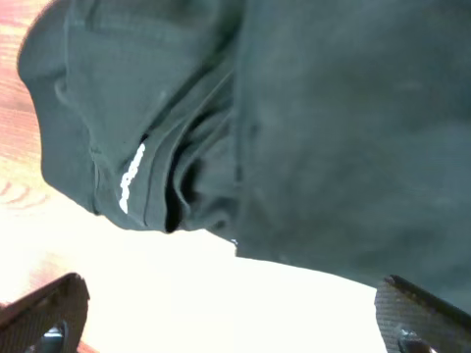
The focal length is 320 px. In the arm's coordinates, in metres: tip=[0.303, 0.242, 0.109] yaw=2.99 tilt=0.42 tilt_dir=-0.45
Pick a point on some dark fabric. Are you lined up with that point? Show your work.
Dark fabric: at (315, 182)
Going straight down, the gripper lands at: (296, 194)
Gap right in the image ≈ 0.010 m
Gap up in the image ≈ 0.009 m
Image right, in the arm's axes = (cos(yaw), sin(yaw)) = (cos(2.99), sin(2.99)) = (-0.989, 0.151)
Image up, in the arm's axes = (-sin(yaw), cos(yaw)) = (-0.151, -0.989)
Move = gap right × image right + gap up × image up = 0.010 × (-0.989, 0.151) + 0.009 × (-0.151, -0.989) = (-0.011, -0.007) m
New position = tip + move = (0.303, 0.242) + (-0.011, -0.007) = (0.292, 0.235) m
Length of the move = √((-0.011)² + (-0.007)²) = 0.013 m
Lined up (within 0.02 m)? 0.013 < 0.02, so yes
